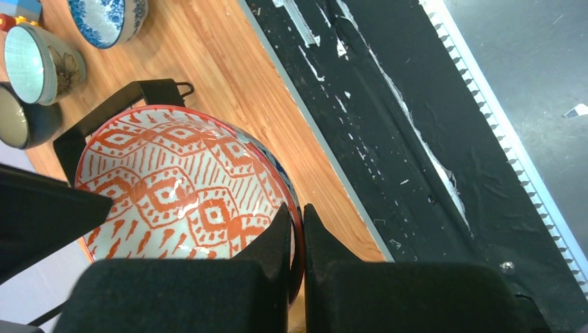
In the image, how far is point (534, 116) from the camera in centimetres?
23.5

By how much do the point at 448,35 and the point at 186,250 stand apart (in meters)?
0.258

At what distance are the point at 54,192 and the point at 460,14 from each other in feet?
0.955

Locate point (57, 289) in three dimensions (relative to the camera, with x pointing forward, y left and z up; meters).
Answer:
(0.659, 0.538, -0.268)

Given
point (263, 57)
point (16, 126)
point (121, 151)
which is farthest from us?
point (16, 126)

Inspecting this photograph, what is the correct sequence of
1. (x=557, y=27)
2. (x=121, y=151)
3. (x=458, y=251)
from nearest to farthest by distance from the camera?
(x=121, y=151) < (x=557, y=27) < (x=458, y=251)

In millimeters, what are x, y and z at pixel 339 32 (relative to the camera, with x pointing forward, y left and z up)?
(289, -39, 133)

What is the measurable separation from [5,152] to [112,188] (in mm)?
792

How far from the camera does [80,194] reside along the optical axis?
128mm

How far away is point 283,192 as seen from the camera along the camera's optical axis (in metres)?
0.121

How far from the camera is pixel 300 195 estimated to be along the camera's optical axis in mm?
366

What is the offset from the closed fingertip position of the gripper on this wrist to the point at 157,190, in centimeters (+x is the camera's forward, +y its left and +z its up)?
(2.2, 8.1, 0.6)

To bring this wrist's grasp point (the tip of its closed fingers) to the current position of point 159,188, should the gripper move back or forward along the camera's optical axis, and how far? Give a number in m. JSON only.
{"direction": "forward", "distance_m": 0.023}

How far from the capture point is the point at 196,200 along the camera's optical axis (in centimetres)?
17.9

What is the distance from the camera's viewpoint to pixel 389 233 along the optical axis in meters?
0.327

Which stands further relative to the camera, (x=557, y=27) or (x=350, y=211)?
(x=350, y=211)

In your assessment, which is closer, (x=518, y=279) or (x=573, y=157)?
(x=573, y=157)

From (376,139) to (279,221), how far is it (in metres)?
0.217

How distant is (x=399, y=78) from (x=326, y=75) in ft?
0.241

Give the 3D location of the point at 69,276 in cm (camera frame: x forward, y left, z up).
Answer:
(68.4, 53.1, -24.7)

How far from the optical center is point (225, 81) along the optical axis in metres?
0.371

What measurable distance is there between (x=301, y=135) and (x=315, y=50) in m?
0.092

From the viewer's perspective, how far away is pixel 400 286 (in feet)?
0.105

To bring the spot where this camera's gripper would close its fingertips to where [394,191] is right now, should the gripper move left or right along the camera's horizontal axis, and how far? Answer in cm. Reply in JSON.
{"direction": "right", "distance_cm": 9.9}

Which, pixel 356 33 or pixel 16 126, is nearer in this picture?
pixel 356 33

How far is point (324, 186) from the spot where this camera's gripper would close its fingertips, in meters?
0.201

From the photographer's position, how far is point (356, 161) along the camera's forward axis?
322mm
